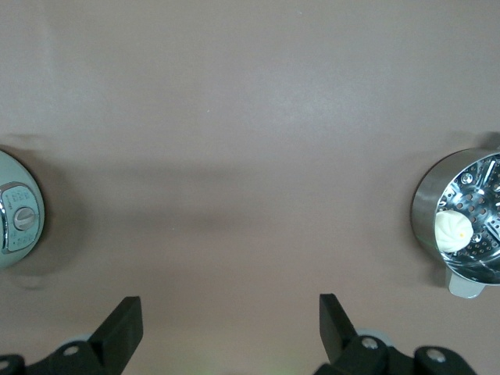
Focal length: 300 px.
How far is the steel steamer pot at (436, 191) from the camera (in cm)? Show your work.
Real size ≈ 25.9 cm
Opposite edges: (455, 153), (455, 294)
Size in pixels = 294 - 153 = 141 px
Distance = focal length * real size / size in pixels = 300 * 25.9 / 141 = 55.1 cm
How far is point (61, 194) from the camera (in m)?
0.598
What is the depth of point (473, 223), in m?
0.583
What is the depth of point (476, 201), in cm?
57.5
